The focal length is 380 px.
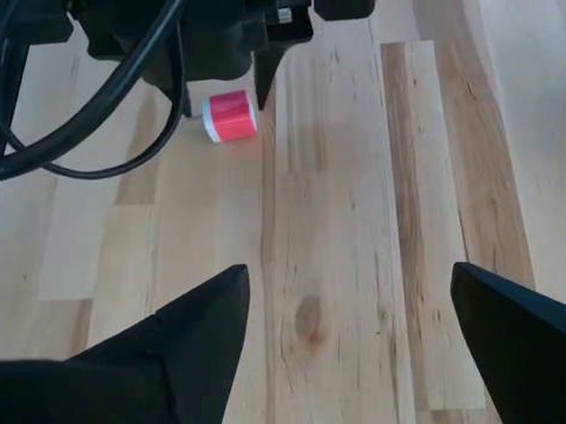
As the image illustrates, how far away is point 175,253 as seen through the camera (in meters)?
0.289

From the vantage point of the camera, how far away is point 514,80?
28.6 cm

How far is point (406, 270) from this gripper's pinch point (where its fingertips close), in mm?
164

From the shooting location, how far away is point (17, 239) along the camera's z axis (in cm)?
31.3

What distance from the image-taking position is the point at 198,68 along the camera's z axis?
168mm

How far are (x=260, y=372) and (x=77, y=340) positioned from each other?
0.132 m

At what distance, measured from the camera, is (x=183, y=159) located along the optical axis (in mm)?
312

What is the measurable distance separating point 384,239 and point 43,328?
0.251 metres

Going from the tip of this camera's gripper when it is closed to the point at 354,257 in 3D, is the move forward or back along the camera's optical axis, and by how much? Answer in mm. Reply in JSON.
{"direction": "forward", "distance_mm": 158}

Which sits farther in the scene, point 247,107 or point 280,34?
point 247,107

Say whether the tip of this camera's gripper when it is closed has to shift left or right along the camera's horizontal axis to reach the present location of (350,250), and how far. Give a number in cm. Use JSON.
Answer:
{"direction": "right", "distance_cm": 2.6}

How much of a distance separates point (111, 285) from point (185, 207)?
3.01 inches

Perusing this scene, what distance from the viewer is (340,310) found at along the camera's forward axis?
25.7cm

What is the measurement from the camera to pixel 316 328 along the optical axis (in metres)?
0.256

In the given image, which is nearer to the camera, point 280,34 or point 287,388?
point 280,34

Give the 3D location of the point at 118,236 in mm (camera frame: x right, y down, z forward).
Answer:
(-123, 18, 301)

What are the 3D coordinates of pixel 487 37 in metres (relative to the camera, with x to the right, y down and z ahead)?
(0.170, -0.146, 0.301)

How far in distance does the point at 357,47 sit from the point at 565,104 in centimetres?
17.1

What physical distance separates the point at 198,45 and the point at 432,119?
20.1cm

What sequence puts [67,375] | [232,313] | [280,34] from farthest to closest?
[280,34]
[232,313]
[67,375]

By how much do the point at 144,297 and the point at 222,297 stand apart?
22.0 cm

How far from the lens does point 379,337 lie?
0.810 feet

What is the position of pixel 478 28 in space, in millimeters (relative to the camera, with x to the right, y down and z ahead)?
(164, -155, 305)

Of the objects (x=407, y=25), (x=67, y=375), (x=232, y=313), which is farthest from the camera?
(x=407, y=25)

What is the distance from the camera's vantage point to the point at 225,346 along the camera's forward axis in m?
0.086

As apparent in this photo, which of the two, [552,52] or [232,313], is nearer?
[232,313]

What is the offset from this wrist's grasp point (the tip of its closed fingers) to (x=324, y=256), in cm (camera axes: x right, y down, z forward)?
(0.8, 1.2, 16.2)
